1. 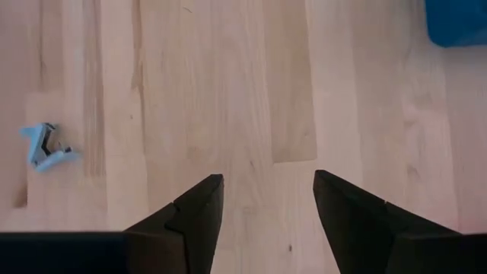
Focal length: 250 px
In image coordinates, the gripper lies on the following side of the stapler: right.
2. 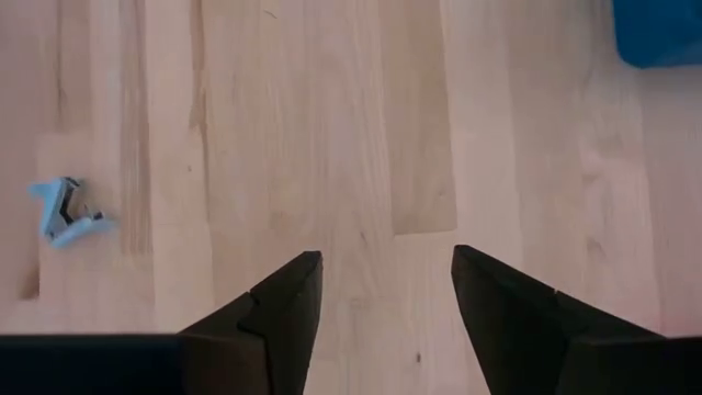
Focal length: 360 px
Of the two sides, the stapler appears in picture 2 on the left.
